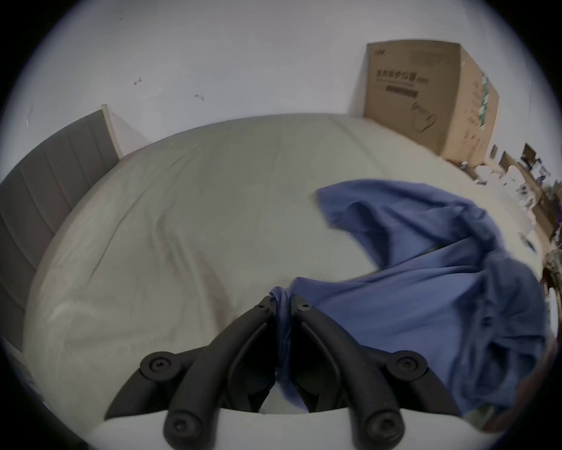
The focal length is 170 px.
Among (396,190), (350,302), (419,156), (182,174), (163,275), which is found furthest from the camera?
(419,156)

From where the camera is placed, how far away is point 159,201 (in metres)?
0.246

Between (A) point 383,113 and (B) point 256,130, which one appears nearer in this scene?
(B) point 256,130

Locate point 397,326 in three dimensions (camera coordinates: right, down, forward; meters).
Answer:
(0.093, 0.081, 0.099)

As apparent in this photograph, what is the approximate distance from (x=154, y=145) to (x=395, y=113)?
119.5 cm

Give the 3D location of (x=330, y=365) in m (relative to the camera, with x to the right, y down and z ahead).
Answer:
(0.018, 0.053, 0.048)

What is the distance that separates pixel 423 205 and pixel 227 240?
0.931ft

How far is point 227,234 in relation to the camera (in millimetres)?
186

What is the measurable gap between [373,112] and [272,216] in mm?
979

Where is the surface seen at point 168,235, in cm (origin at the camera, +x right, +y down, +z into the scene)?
(-14.5, 1.2, 18.8)

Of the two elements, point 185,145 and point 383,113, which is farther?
point 383,113

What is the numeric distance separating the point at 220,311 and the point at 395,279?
0.512 feet

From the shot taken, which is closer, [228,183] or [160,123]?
[228,183]

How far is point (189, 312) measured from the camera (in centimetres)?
12.2

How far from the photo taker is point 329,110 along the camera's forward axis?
2.651ft

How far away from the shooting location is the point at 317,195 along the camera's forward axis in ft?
0.752

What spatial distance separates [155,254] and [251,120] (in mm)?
732

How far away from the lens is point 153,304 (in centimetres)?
12.3

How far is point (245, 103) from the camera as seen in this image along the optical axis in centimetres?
72.0

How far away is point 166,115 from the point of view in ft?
2.133

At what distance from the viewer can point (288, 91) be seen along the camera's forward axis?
0.712 m

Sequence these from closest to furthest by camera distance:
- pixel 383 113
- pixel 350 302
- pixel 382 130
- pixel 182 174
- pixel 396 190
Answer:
pixel 350 302, pixel 396 190, pixel 182 174, pixel 382 130, pixel 383 113
